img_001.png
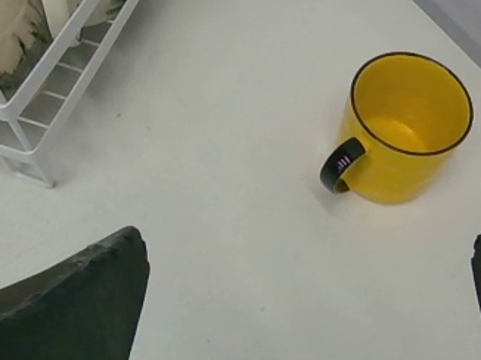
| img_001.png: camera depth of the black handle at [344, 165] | 39 cm |
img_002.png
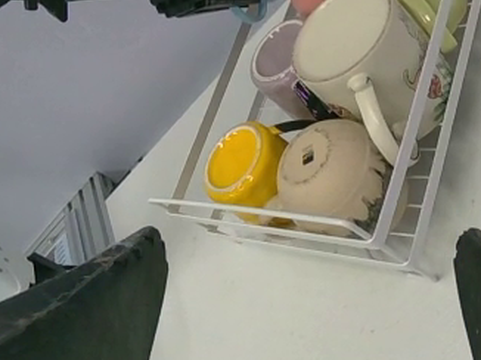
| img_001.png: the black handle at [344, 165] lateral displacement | right by 2 cm |
